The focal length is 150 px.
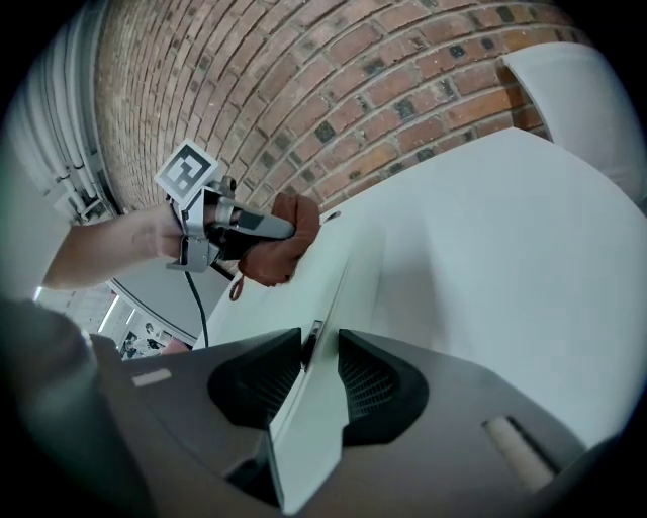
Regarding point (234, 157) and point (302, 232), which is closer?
point (302, 232)

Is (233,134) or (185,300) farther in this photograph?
(185,300)

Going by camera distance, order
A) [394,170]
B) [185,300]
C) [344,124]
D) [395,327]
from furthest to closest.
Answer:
[185,300] → [394,170] → [344,124] → [395,327]

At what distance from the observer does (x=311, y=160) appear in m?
0.362

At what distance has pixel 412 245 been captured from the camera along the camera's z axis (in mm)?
172

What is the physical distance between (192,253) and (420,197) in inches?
13.38

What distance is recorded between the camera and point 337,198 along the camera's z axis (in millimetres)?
432

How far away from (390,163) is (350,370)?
1.328ft

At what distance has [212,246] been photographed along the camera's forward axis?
0.584 ft

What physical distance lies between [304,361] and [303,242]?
14.4 cm

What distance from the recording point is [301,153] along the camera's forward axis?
354mm

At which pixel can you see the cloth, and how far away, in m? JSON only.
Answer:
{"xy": [278, 243], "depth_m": 0.202}

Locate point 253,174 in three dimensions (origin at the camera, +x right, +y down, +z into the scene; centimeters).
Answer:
(-22.2, -26.9, 43.6)

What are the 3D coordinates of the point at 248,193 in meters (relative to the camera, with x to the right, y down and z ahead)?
(-0.269, -0.233, 0.503)

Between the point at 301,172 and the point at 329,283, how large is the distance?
1.234ft

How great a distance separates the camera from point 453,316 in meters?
0.098

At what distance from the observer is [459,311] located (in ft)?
0.316

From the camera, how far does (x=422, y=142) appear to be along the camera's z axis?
0.828 feet
